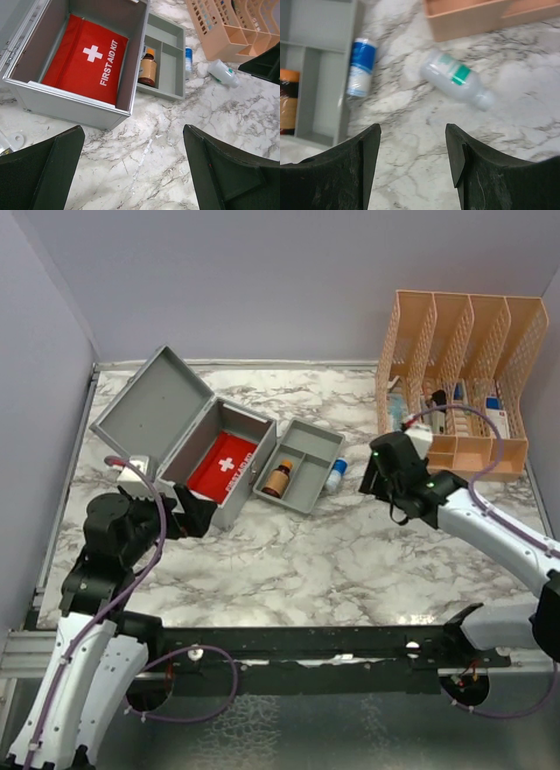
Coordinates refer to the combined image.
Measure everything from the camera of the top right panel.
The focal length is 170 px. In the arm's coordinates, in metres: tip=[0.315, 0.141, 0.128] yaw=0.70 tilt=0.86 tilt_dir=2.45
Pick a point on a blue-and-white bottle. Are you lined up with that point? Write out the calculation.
Blue-and-white bottle: pixel (361, 65)
Going straight down, the gripper lands at: (430, 114)
Offset right in the image: about -0.091 m
Offset up in the image: about 0.070 m
Image right, in the arm's axes = (cos(yaw), sin(yaw)) = (cos(0.70), sin(0.70)) = (0.765, 0.644)
Image up, in the arm's axes = (-sin(yaw), cos(yaw)) = (-0.644, 0.765)
Move = offset right * image right + offset up * image up = -0.091 * (0.765, 0.644) + 0.070 * (-0.644, 0.765) = (-0.115, -0.005) m
Goal = tip + move = (0.315, 0.141) + (-0.115, -0.005) = (0.200, 0.136) m
Distance to move = sqrt((-0.115)^2 + (-0.005)^2) = 0.115 m
Lined up (within 0.02 m)? 0.115 >= 0.02, so no
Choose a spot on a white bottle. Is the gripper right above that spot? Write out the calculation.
White bottle: pixel (456, 79)
Going straight down, the gripper lands at: (430, 114)
Offset right in the image: about 0.039 m
Offset up in the image: about 0.047 m
Image right, in the arm's axes = (cos(yaw), sin(yaw)) = (cos(0.70), sin(0.70)) = (0.765, 0.644)
Image up, in the arm's axes = (-sin(yaw), cos(yaw)) = (-0.644, 0.765)
Move = offset right * image right + offset up * image up = 0.039 * (0.765, 0.644) + 0.047 * (-0.644, 0.765) = (0.000, 0.061) m
Goal = tip + move = (0.315, 0.141) + (0.000, 0.061) = (0.315, 0.202) m
Distance to move = sqrt(0.000^2 + 0.061^2) = 0.061 m
Lined up (within 0.02 m)? 0.061 >= 0.02, so no
